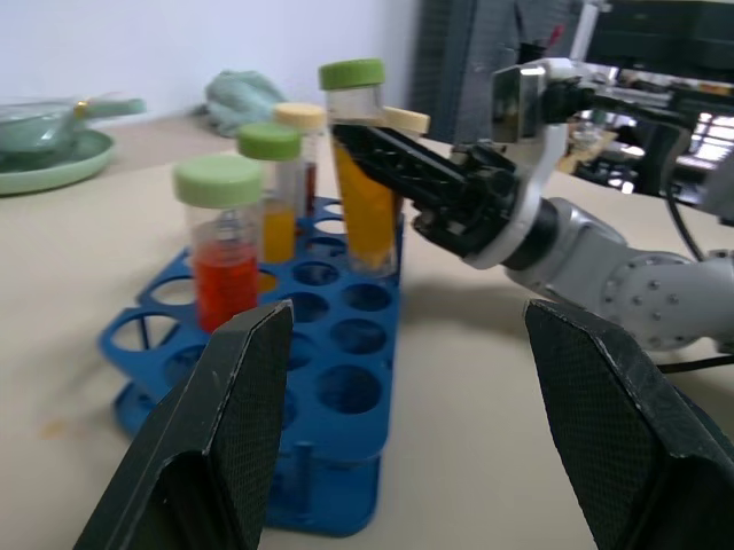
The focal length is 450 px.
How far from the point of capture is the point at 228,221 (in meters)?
0.181

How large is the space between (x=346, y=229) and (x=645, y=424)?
0.695 ft

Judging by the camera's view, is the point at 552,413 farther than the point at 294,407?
No

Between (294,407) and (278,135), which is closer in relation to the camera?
(294,407)

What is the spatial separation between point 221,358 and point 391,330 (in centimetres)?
15.5

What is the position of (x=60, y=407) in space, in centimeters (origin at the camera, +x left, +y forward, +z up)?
(14.6, 21.1, -6.1)

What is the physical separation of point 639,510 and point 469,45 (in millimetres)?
1232

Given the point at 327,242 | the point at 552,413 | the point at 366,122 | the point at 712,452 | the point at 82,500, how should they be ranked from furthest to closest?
1. the point at 327,242
2. the point at 366,122
3. the point at 82,500
4. the point at 552,413
5. the point at 712,452

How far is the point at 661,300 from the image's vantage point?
0.820 ft

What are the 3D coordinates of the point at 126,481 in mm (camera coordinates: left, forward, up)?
(31, 57, -26)

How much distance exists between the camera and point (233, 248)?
0.619 feet

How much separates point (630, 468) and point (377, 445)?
11.0cm

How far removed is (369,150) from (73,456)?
19.3 centimetres

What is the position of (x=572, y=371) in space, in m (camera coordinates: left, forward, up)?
(-0.037, 0.081, -0.017)

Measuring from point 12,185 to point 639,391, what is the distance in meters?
0.505

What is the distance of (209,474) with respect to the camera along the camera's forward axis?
2.31 inches

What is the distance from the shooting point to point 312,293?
0.796 feet

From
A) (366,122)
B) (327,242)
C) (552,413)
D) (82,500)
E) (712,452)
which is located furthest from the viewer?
(327,242)

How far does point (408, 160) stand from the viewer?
0.751 feet

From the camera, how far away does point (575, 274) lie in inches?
10.66

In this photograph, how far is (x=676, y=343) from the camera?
0.835 ft

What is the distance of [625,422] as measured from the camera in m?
0.065

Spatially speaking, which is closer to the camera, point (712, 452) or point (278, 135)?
point (712, 452)
